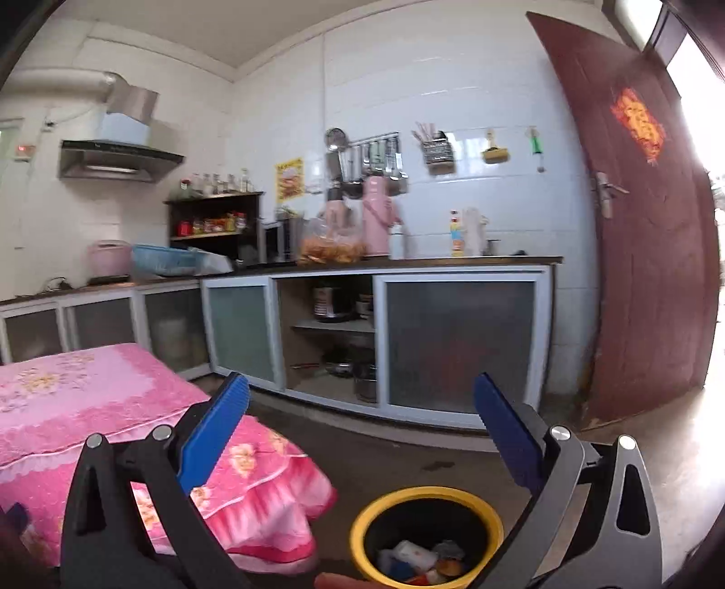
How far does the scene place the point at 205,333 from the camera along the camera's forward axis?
1.576 meters

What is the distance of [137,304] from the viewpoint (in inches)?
44.57

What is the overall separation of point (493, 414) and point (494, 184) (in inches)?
58.10

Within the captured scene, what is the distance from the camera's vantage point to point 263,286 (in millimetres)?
1262

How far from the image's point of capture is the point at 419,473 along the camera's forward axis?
0.844 meters

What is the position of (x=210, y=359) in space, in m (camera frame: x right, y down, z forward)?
(-0.981, 0.420, 1.576)

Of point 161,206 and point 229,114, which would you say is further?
point 229,114

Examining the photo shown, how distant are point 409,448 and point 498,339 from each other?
57.0cm

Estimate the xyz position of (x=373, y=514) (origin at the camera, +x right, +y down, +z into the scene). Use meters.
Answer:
(0.022, 0.434, 0.423)

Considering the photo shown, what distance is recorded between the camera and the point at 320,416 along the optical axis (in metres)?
1.234

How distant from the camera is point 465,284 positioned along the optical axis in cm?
88.4

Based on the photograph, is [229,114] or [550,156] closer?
[550,156]

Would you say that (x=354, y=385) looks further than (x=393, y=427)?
Yes

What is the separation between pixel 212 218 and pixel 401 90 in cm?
174.3

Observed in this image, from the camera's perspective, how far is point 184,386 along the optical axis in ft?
1.409

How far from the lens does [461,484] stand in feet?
2.456

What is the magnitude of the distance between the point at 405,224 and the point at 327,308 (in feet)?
2.070
